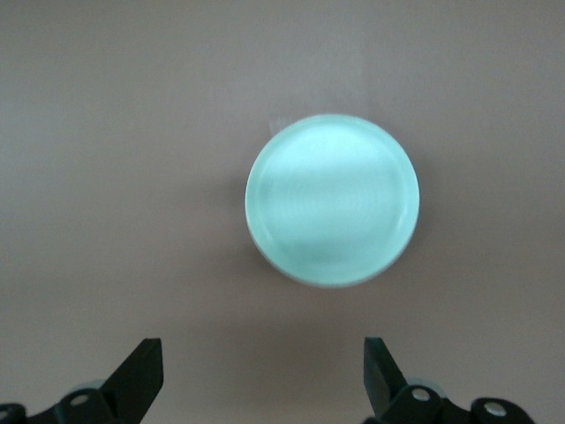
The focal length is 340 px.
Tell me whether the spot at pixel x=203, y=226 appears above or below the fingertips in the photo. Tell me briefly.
The spot at pixel x=203, y=226 appears above the fingertips in the photo.
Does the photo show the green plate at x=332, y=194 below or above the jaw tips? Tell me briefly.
In the photo, the green plate at x=332, y=194 is above the jaw tips.
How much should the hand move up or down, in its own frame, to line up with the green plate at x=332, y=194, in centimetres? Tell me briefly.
7 cm up.
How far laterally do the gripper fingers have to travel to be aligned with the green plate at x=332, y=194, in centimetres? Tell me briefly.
My estimate is 6 cm to the right.
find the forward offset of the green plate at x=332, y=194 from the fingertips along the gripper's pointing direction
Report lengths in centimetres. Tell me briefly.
Around 22 cm to go.
